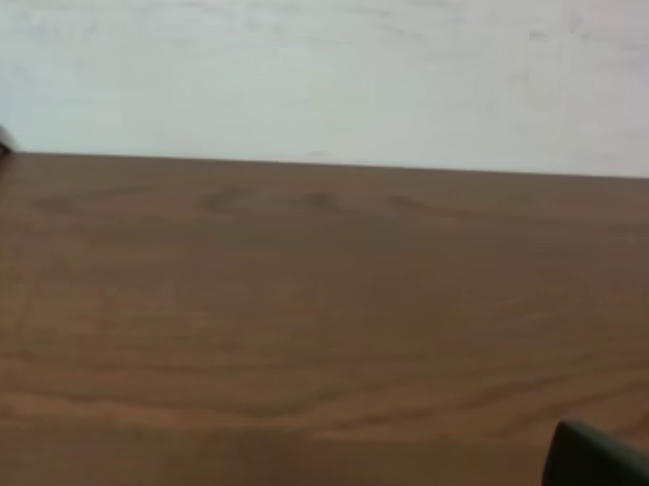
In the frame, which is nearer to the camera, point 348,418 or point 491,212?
point 348,418

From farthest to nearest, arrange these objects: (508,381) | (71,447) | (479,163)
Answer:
(479,163) → (508,381) → (71,447)

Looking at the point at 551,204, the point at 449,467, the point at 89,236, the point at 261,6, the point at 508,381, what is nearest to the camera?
the point at 449,467

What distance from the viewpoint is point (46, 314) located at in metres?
0.371

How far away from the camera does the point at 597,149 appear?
0.662 m

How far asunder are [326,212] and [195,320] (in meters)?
0.182

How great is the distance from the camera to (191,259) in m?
0.447

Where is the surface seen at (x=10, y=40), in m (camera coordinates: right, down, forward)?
(-0.274, -0.180, 0.523)

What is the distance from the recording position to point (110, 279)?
16.20 inches

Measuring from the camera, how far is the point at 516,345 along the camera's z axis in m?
0.410

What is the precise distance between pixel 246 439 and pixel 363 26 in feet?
1.286

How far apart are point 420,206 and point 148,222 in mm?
231

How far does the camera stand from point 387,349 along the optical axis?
38.8 centimetres

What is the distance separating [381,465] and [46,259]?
0.266 metres

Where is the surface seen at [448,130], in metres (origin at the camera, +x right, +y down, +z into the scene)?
(0.112, -0.105, 0.628)

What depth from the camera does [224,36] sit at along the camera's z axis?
55.3 centimetres

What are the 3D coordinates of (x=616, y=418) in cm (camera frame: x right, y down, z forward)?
(15.1, 9.3, 36.4)

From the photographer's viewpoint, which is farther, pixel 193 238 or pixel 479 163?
pixel 479 163

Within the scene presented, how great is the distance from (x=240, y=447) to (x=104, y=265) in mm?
184

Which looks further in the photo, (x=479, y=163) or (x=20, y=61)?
(x=479, y=163)

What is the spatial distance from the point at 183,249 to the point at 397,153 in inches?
10.27

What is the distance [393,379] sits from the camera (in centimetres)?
36.6

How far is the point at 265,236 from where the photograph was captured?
0.488m
